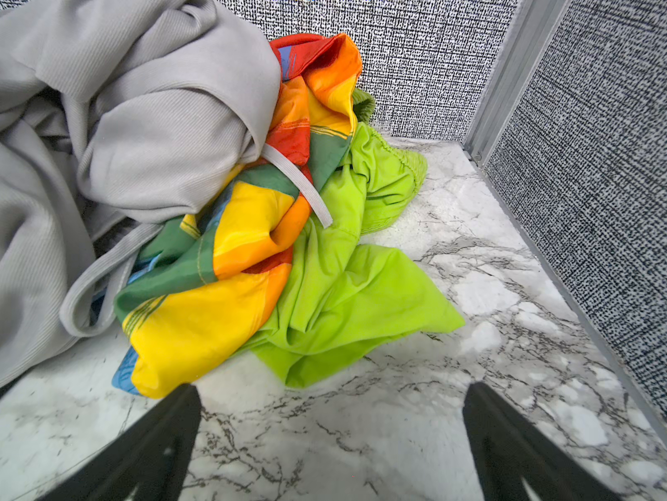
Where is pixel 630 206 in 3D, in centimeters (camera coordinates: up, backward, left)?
(3.9, -25.9, -27.7)

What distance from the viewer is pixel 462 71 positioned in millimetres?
396

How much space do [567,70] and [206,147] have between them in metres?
0.408

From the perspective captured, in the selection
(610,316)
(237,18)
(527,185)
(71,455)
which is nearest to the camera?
(71,455)

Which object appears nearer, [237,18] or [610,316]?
[237,18]

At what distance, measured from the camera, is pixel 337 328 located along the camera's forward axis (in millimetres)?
188

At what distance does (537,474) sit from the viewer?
2.68 inches

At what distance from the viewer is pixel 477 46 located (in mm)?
377

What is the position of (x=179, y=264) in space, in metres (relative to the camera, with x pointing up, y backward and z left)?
(-0.006, -0.138, 0.076)

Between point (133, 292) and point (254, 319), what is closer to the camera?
point (133, 292)

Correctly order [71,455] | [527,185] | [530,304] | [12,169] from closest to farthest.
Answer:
1. [12,169]
2. [71,455]
3. [530,304]
4. [527,185]

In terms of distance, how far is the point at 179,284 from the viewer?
0.140m

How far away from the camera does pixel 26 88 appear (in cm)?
12.9

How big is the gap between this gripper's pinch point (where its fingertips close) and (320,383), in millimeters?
94

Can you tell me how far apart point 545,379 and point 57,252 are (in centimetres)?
29.2

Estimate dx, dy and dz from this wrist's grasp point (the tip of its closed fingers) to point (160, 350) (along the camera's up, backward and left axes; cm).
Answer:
(0.2, -4.1, 8.3)

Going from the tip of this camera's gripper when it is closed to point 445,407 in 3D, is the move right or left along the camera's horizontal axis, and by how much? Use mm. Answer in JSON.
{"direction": "right", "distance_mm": 72}

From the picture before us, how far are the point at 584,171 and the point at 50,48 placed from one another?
0.440 metres

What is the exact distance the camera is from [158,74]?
0.448ft

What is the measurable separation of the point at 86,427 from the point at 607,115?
48.1 centimetres

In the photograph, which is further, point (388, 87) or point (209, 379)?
point (388, 87)

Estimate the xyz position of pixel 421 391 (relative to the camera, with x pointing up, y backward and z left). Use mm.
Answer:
(-86, -186, -58)

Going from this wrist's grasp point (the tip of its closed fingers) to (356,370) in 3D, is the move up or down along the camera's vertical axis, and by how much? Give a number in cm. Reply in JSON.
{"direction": "down", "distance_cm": 2.8}

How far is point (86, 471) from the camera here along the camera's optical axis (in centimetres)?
6.2

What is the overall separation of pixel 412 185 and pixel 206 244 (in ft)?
0.626

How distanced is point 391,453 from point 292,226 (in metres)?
0.135

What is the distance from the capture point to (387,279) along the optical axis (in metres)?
0.206
